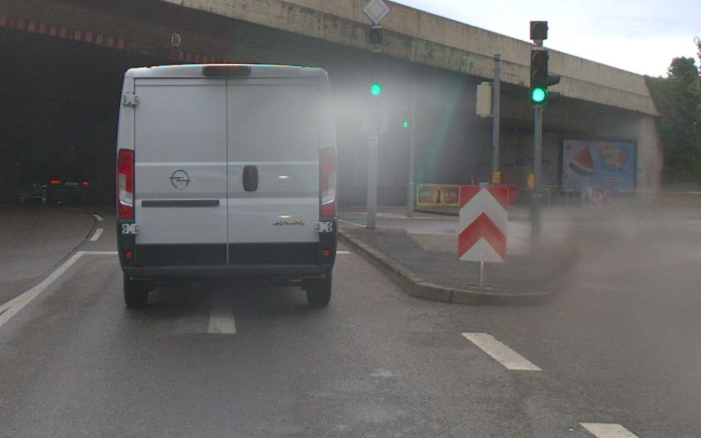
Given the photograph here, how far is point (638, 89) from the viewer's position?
55638mm

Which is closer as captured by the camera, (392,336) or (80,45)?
(392,336)

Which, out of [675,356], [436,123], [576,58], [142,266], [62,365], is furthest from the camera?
[436,123]

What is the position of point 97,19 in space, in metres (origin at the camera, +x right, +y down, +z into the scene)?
(-6.90, -5.17, 29.97)

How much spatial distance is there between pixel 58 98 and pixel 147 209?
1601 inches

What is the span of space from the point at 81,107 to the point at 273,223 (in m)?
45.0

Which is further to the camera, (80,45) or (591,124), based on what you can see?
(591,124)

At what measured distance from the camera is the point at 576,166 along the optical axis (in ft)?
189

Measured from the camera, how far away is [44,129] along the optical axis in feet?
187

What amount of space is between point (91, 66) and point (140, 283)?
27.4m

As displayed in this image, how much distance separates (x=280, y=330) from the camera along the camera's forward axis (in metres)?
9.62

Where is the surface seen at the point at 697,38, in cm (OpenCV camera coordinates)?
(1993, -993, 6573)

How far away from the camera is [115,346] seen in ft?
28.7

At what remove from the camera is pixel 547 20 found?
1747 cm

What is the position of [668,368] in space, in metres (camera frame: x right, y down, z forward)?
(2.27, 1.01, 8.31)

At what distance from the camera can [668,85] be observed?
58.4m

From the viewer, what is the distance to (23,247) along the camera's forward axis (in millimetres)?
17221

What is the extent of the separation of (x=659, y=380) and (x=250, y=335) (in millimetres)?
3175

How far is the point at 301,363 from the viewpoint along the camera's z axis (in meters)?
8.00

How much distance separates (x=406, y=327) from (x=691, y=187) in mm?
54348

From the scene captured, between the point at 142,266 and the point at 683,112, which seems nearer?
the point at 142,266

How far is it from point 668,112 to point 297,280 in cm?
5188

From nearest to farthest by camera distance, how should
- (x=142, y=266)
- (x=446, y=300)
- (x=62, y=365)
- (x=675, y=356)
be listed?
1. (x=62, y=365)
2. (x=675, y=356)
3. (x=142, y=266)
4. (x=446, y=300)
